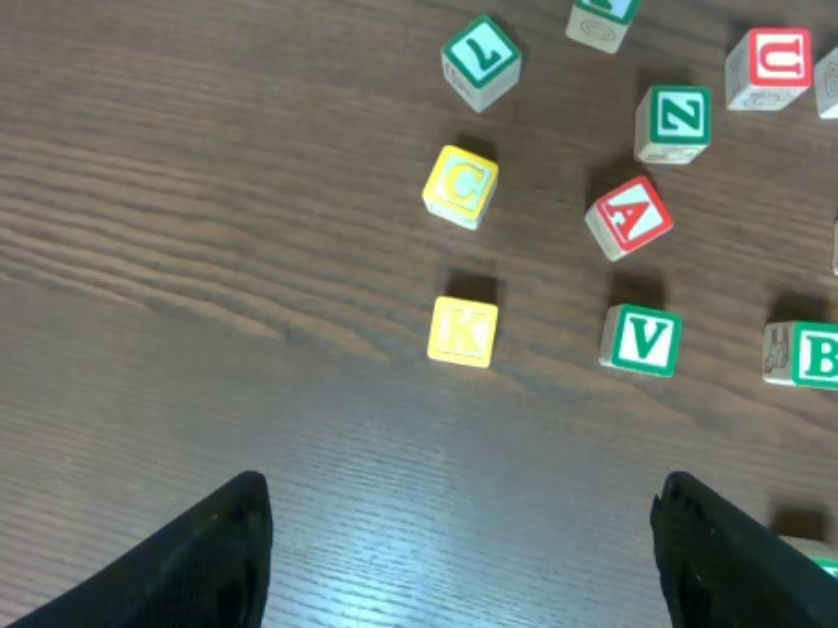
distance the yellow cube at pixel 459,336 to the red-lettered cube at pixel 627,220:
9.8cm
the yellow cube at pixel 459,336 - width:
3.0cm
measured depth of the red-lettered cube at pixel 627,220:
28.8cm
